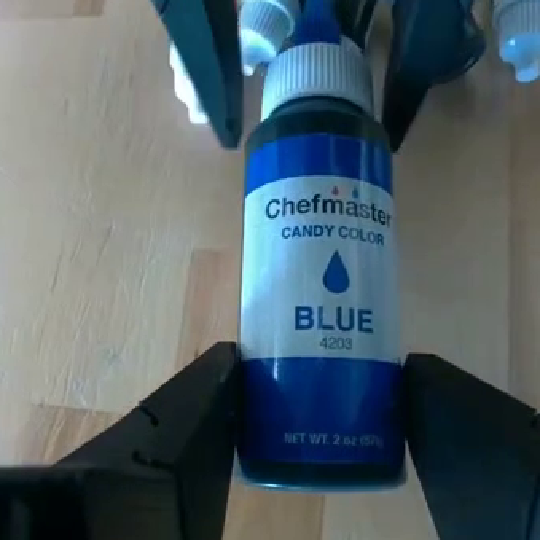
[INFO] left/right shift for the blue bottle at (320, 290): 0.1 inches left.
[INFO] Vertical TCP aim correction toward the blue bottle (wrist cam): Up.
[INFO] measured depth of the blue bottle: 3.8 inches.
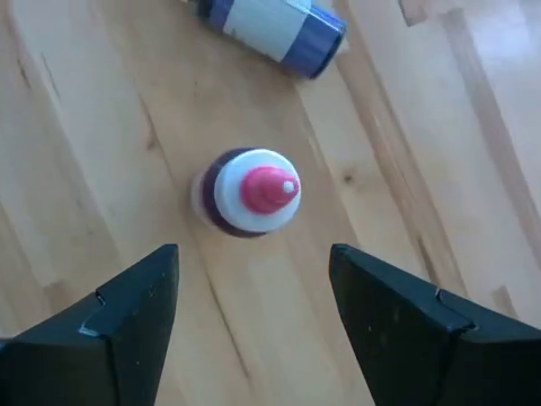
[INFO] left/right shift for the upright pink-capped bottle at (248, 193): 0.2 inches left.
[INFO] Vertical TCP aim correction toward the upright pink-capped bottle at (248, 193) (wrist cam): Up.
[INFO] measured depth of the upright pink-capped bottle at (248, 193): 4.3 inches.
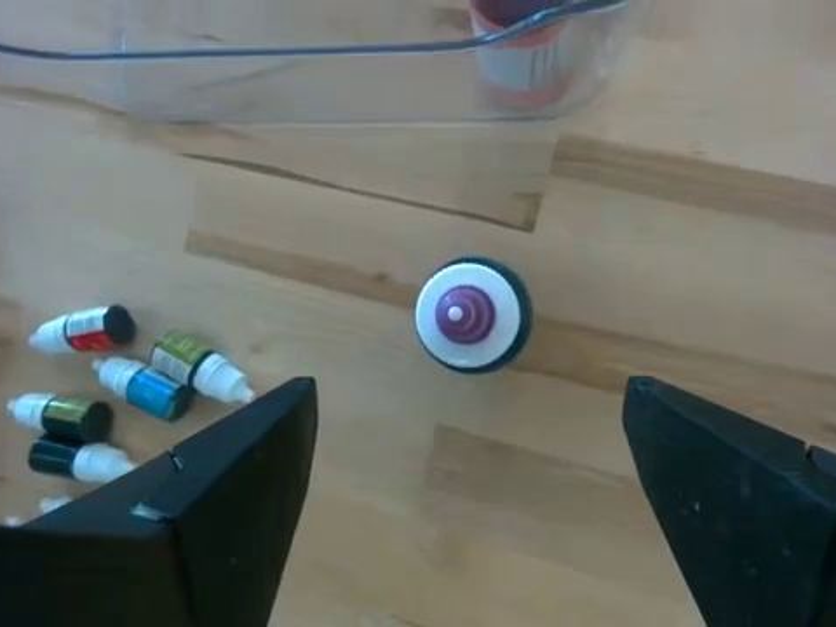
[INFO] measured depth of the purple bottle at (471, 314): 5.5 inches.
